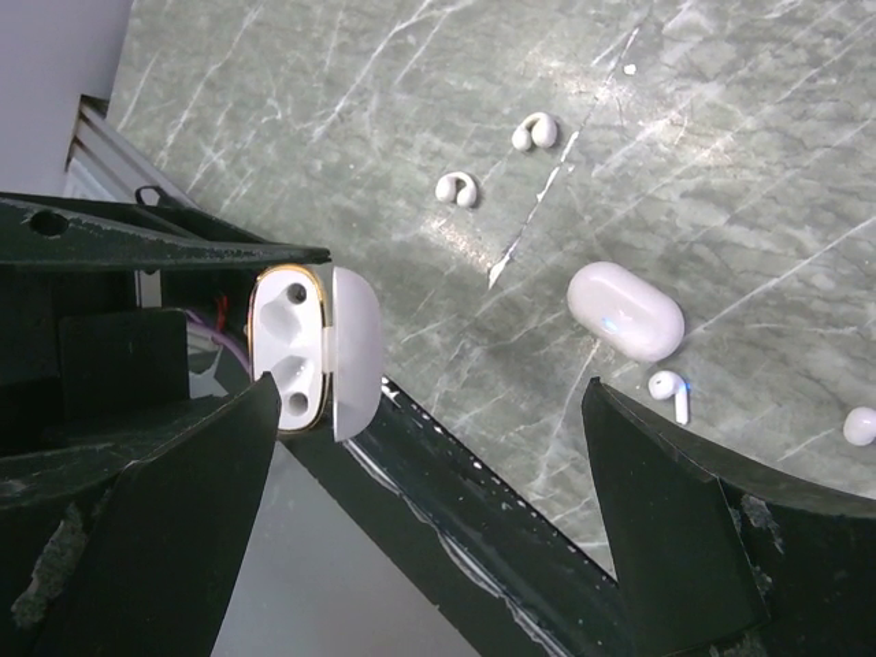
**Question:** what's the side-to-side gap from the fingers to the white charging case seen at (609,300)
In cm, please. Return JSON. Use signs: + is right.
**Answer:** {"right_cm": 9.2}

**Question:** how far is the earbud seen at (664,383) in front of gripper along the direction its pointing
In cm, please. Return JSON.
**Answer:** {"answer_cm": 8.2}

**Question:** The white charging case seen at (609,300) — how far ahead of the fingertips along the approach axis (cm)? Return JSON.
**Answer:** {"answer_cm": 11.7}

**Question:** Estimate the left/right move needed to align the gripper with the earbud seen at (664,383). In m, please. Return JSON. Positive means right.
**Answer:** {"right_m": 0.122}

